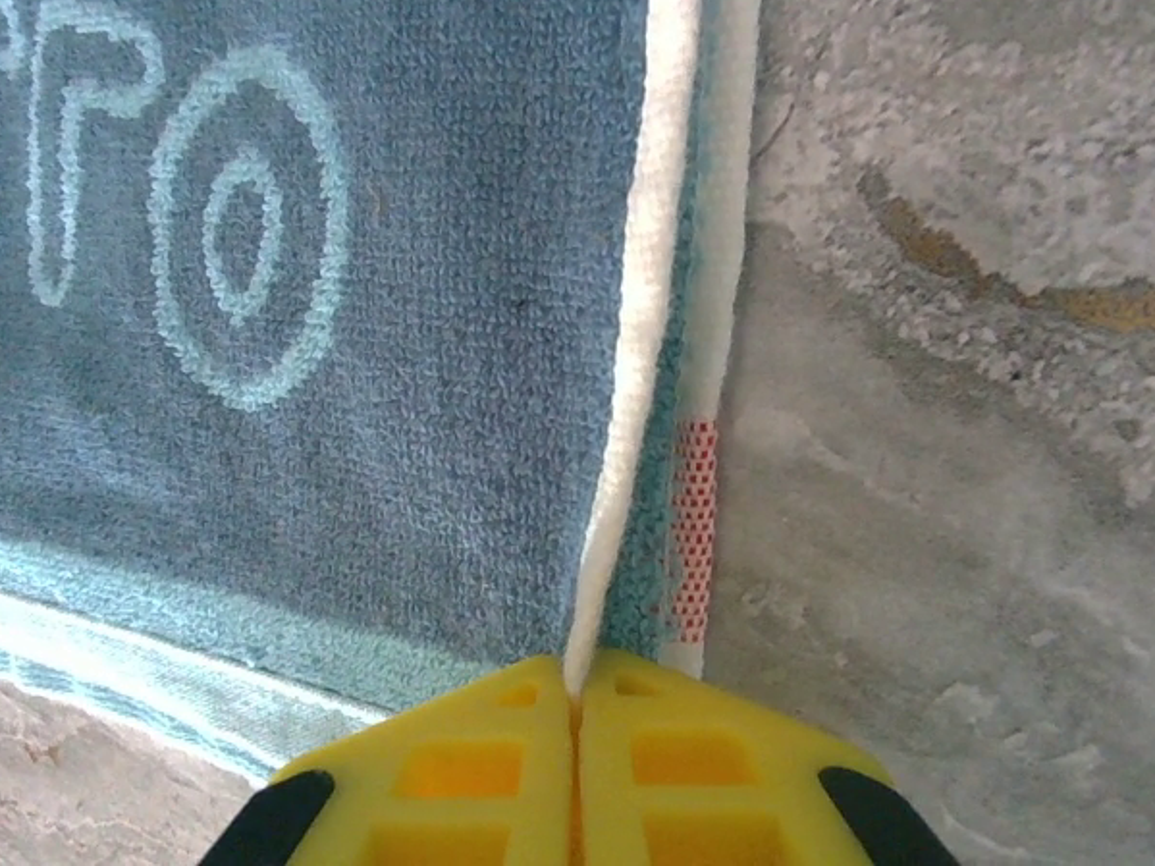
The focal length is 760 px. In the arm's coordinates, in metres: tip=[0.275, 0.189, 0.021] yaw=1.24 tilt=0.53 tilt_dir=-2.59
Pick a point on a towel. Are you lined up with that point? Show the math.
Towel: at (330, 249)
Spot straight below the gripper: (588, 675)
Error right in the image: about -0.035 m
Error up in the image: about 0.056 m
Image right, in the arm's axes = (cos(yaw), sin(yaw)) = (cos(1.24), sin(1.24)) = (0.325, 0.946)
Image up, in the arm's axes = (-sin(yaw), cos(yaw)) = (-0.946, 0.325)
Move = error right * image right + error up * image up = -0.035 * (0.325, 0.946) + 0.056 * (-0.946, 0.325) = (-0.064, -0.015) m
Target = tip + move = (0.275, 0.189) + (-0.064, -0.015) = (0.211, 0.174) m
Length of the move = sqrt((-0.064)^2 + (-0.015)^2) = 0.066 m
Lined up (within 0.02 m)? 0.066 >= 0.02, so no
